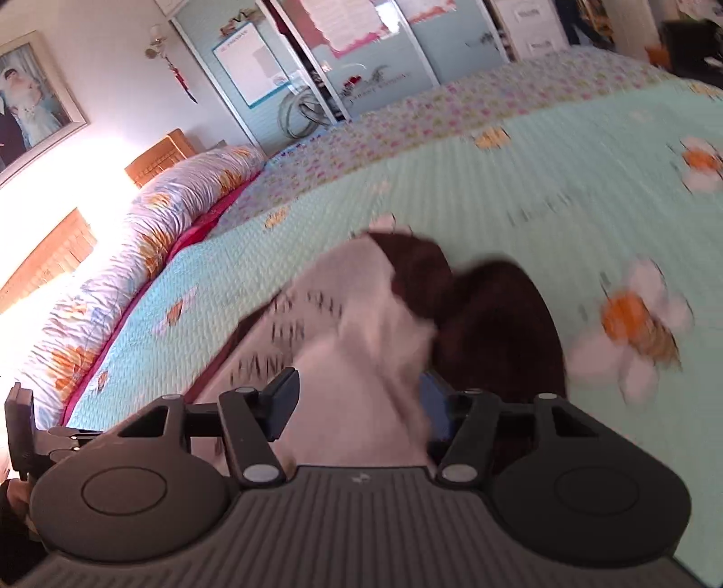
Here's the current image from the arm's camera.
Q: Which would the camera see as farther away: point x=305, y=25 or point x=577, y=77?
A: point x=305, y=25
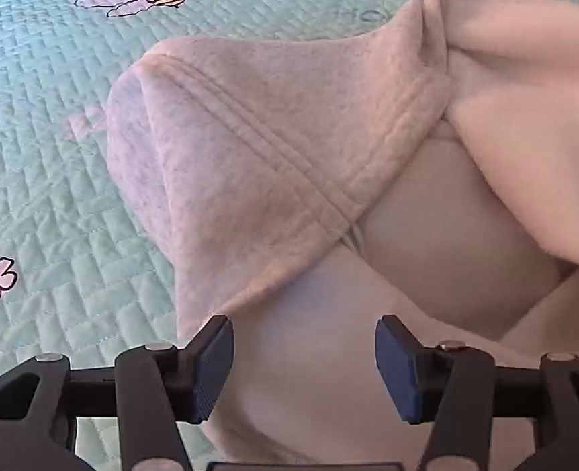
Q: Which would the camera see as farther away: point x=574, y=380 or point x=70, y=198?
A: point x=70, y=198
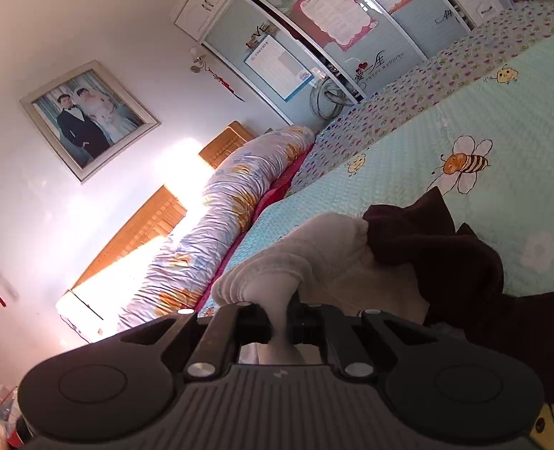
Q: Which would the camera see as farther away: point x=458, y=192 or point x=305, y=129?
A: point x=305, y=129
